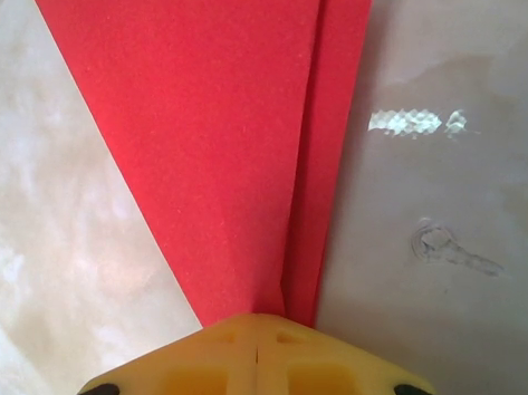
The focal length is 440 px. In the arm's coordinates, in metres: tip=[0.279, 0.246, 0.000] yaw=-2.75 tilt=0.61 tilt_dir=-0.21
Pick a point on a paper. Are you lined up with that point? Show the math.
Paper: at (202, 66)
Spot straight below the gripper: (263, 335)
Gap right in the picture ≈ -0.012 m
Gap up in the picture ≈ 0.057 m
Picture right, in the arm's axes = (cos(yaw), sin(yaw)) = (cos(-2.75), sin(-2.75)) = (-0.924, -0.382)
Picture up, in the arm's axes = (-sin(yaw), cos(yaw)) = (0.382, -0.924)
Move = gap right × picture right + gap up × picture up = -0.012 × (-0.924, -0.382) + 0.057 × (0.382, -0.924) = (0.033, -0.048) m
Goal = tip + move = (0.279, 0.246) + (0.033, -0.048) = (0.312, 0.198) m
Length of the move = √(0.033² + (-0.048)²) = 0.058 m
Lined up (within 0.02 m)? 0.058 ≥ 0.02, so no
